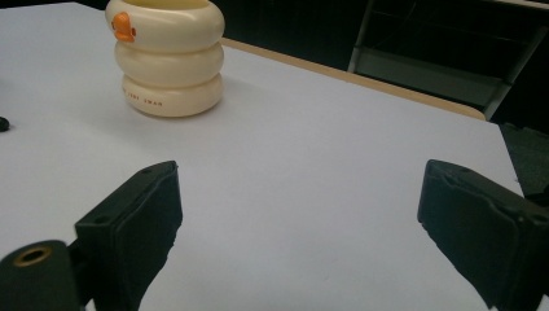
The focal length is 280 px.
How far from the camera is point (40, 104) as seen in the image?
27.9 cm

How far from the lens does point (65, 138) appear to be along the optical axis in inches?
9.52

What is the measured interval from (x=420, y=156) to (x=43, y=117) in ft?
1.20

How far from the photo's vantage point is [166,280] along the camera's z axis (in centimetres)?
15.7

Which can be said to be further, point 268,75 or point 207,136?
point 268,75

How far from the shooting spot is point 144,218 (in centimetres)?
7.1

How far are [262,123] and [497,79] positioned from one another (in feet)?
5.35

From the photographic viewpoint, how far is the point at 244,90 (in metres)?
0.36

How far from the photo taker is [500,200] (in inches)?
2.63

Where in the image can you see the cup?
[170, 58]

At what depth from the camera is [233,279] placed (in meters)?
0.16

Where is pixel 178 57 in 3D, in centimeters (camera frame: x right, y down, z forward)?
(-8.4, -8.6, 24.6)

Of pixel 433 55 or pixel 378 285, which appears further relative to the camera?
pixel 433 55

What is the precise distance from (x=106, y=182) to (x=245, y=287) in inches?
5.15

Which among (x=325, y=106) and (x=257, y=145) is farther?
(x=325, y=106)

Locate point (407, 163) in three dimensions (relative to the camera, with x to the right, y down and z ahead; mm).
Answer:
(129, 8, 271)

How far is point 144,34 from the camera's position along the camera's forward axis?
0.23 metres

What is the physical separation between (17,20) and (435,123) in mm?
656
